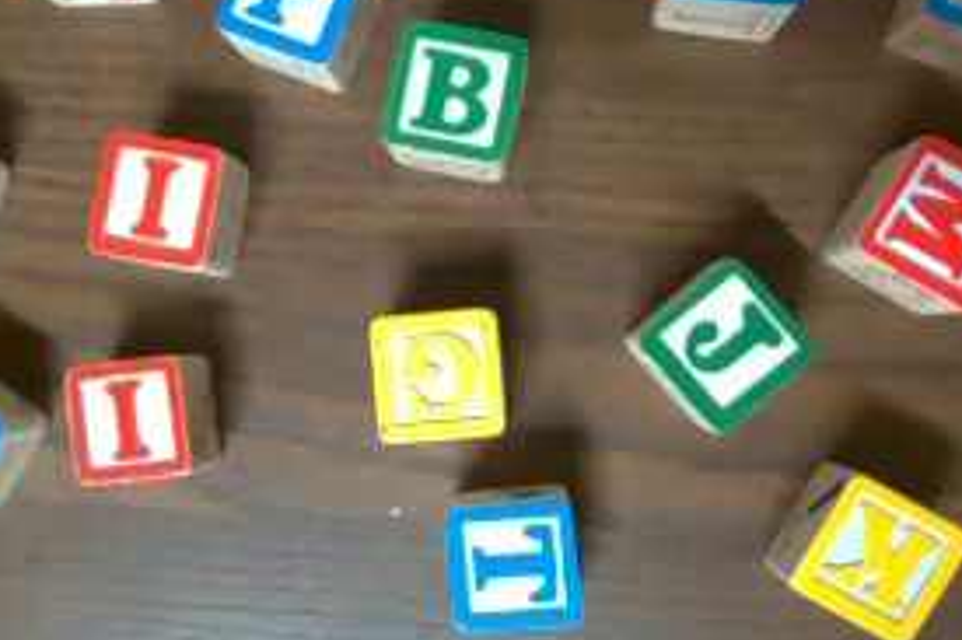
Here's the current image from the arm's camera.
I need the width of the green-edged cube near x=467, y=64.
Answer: 3 centimeters
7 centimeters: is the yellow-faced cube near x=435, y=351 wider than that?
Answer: no
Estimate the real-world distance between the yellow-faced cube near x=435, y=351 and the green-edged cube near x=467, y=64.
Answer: 7 centimeters
